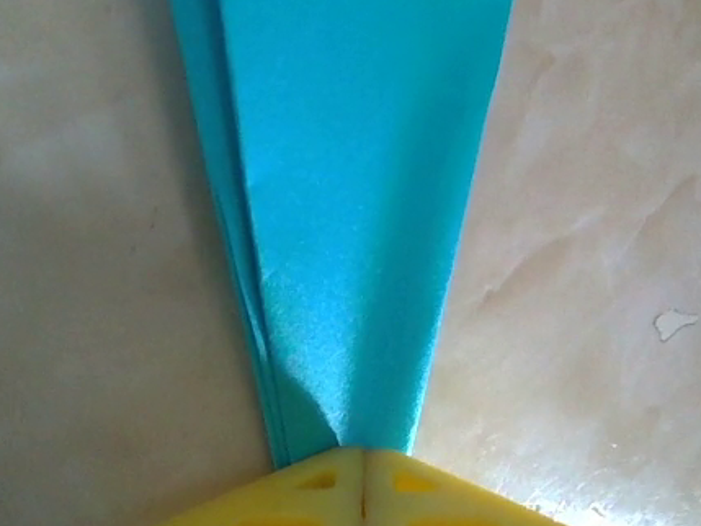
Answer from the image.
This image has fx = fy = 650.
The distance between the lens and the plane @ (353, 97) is 77 millimeters.
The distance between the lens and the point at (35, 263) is 65 millimeters.
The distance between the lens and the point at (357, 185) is 81 millimeters.
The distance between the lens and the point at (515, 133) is 96 millimeters.
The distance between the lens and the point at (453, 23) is 82 millimeters.
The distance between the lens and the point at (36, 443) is 70 millimeters.
